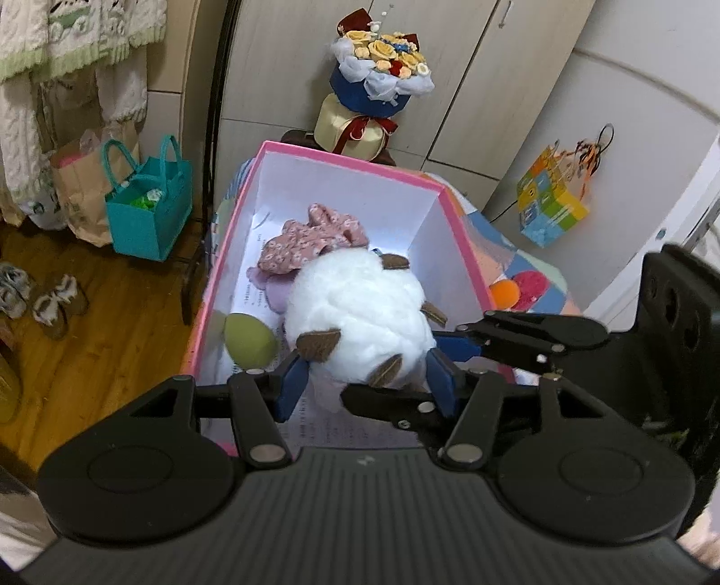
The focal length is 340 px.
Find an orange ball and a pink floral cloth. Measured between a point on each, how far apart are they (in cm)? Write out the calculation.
Orange ball: pixel (505, 294), depth ~ 41.6 cm
Pink floral cloth: pixel (311, 245), depth ~ 26.1 cm
Difference across the image ~ 23.3 cm
Depth difference = 41.6 - 26.1 = 15.5 cm
Total distance = sqrt(difference across the image**2 + depth difference**2) = sqrt(23.3**2 + 15.5**2) = 28.0 cm
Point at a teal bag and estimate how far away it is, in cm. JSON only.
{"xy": [149, 212], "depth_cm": 72.1}
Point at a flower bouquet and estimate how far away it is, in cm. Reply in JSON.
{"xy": [378, 77], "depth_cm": 62.7}
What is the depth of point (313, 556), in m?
0.035
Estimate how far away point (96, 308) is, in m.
0.864
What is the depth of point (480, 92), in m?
0.932
